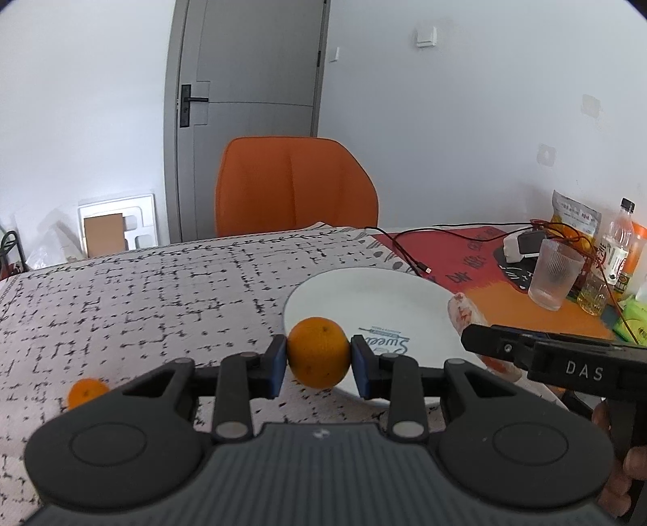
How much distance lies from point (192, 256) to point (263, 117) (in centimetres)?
136.2

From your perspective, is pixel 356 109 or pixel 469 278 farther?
pixel 356 109

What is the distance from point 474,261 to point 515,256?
107 millimetres

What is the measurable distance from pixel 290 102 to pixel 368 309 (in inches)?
61.98

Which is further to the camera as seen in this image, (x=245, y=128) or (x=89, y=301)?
(x=245, y=128)

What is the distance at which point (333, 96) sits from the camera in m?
1.467

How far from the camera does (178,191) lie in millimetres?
1477

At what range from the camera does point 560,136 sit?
53.9cm

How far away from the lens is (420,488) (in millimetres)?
41

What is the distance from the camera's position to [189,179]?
1480 millimetres

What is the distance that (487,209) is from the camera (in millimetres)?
821

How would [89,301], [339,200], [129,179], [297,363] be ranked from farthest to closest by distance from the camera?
[129,179] → [339,200] → [89,301] → [297,363]

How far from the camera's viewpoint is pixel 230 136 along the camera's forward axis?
147.7 centimetres

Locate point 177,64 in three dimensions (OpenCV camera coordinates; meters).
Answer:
(-0.734, -1.050, 1.144)

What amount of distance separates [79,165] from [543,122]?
1.964 metres

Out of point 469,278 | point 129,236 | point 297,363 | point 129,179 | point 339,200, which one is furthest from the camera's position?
point 129,236

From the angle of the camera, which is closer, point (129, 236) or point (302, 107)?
point (129, 236)

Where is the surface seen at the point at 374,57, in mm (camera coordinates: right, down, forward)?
(241, -968, 1108)

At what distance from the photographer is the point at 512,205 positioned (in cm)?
73.5

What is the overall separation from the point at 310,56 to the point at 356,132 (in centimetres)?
61.8

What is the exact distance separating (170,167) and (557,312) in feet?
5.528

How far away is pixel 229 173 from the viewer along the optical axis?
655mm

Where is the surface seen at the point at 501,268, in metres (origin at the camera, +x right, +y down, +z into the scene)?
(0.357, -0.003, 0.523)
